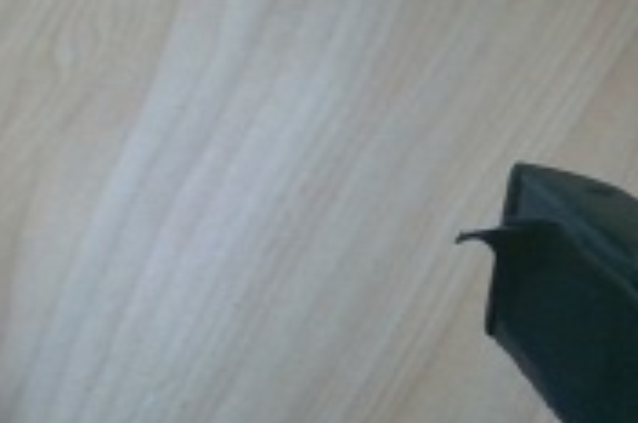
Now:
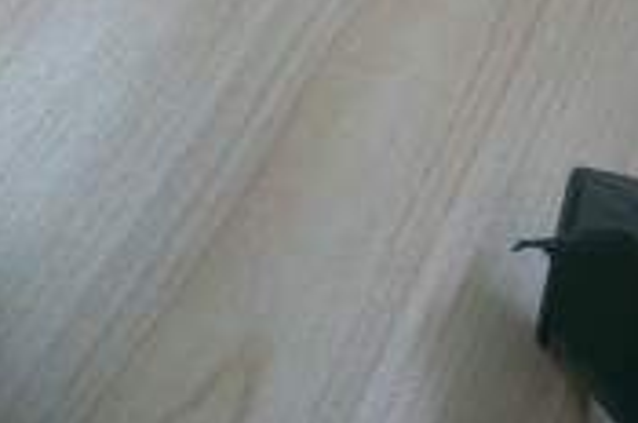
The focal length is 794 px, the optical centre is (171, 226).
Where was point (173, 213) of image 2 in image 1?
[395, 357]
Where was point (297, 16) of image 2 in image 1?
[466, 226]
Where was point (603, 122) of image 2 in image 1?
out of view
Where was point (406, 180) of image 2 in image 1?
hidden
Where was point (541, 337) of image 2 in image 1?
on the gripper
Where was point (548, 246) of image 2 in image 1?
on the gripper
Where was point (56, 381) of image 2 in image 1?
out of view
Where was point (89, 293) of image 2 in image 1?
[350, 405]
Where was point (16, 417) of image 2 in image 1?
out of view
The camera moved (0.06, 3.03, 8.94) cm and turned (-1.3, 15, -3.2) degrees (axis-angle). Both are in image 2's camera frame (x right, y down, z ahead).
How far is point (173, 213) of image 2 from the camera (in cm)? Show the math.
In image 1: (395, 357)
Lens distortion: small
Corrected for the turn = (395, 357) rotated by (1.3, -15, 3.2) degrees = (174, 340)
Parallax in y = 340 - 213 = 127 px
Pixels from centre = 340 - 226 = 114 px
Depth = (focal length * move down - pixels from centre * move ahead) / parallax = (794 * 3.03 - 114 * 8.94) / 127 = (2405.82 - 1019.16) / 127 = 1386.66 / 127 = 10.9 cm
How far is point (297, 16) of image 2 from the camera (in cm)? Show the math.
In image 1: (466, 226)
Lens distortion: small
Corrected for the turn = (466, 226) rotated by (1.3, -15, 3.2) degrees = (246, 218)
Parallax in y = 218 - 16 = 202 px
Pixels from centre = 218 - 226 = -8 px
Depth = (focal length * move down - pixels from centre * move ahead) / parallax = (794 * 3.03 - (-8) * 8.94) / 202 = (2405.82 - (-71.52)) / 202 = 2477.34 / 202 = 12.3 cm
